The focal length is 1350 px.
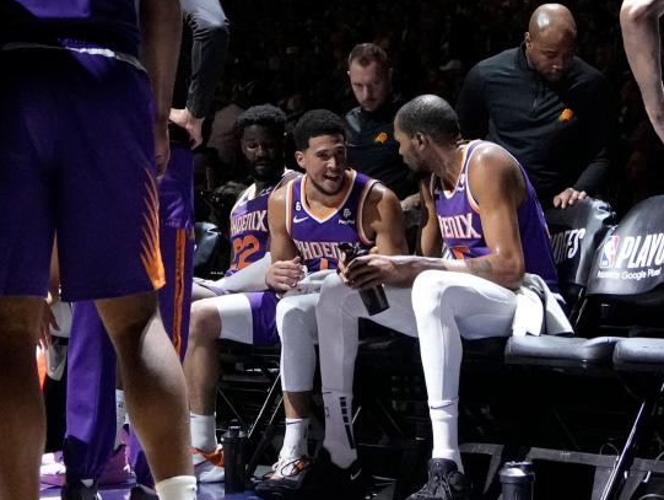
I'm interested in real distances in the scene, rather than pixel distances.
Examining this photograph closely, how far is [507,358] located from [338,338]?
2.46 feet

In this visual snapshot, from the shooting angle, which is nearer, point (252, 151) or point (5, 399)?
point (5, 399)

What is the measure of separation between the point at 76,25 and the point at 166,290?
163 cm

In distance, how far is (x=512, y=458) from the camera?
4615 mm

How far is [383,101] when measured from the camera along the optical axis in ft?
20.1

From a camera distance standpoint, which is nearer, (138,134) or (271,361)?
(138,134)

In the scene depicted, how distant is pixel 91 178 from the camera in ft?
7.99

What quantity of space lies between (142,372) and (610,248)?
2.56m

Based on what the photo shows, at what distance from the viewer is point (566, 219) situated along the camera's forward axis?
5.13m

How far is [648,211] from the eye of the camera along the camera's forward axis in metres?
4.62

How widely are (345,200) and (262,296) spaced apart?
0.55m

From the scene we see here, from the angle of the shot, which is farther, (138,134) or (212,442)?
(212,442)

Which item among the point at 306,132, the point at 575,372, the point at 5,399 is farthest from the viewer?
the point at 306,132

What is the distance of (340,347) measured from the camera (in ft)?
15.9

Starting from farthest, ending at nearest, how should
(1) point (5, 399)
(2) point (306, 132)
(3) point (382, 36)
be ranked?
(3) point (382, 36) → (2) point (306, 132) → (1) point (5, 399)

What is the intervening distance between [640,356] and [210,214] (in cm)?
477

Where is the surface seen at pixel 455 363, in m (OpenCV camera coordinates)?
(0.40, 0.37, 4.38)

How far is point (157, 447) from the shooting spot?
8.23 ft

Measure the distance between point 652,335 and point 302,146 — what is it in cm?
162

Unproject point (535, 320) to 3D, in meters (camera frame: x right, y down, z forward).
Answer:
(0.69, 0.24, 4.54)

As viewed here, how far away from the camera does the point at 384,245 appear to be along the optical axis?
5.24m

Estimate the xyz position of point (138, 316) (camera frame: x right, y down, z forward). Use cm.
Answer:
(-36, 12, 252)

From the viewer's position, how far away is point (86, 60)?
246cm
